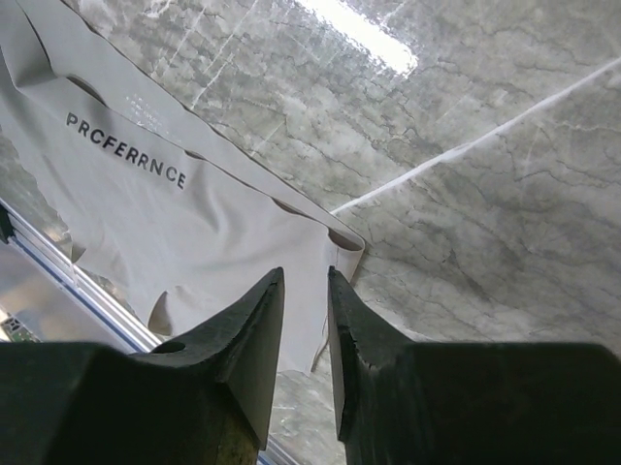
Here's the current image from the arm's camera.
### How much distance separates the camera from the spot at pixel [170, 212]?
About 0.234 meters

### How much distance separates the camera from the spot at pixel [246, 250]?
About 0.213 meters

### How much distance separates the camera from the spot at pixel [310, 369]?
About 0.250 meters

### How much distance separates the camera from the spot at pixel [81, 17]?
About 0.183 meters

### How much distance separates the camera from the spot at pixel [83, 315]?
About 0.468 meters

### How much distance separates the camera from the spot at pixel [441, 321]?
About 0.167 meters

